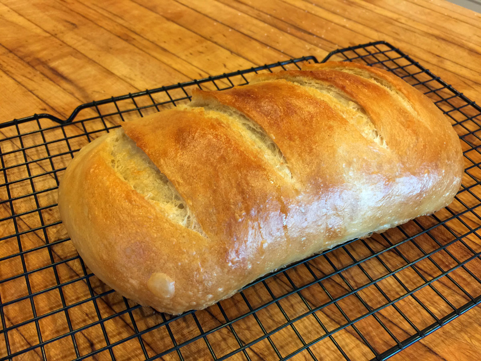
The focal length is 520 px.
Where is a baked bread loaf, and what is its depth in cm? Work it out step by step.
Position in the image: (254, 180)
Edge pixels: (69, 232), (447, 125)
Apparent span = sqrt((447 - 69)^2 + (232 - 125)^2) = 393 px
Physical span ≈ 26.0 cm
Distance from the camera = focal length * physical span / apparent span = 520 * 26.0 / 393 = 34.4 cm
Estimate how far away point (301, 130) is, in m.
0.35
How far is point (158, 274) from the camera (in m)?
0.31
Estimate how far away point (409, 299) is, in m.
0.36
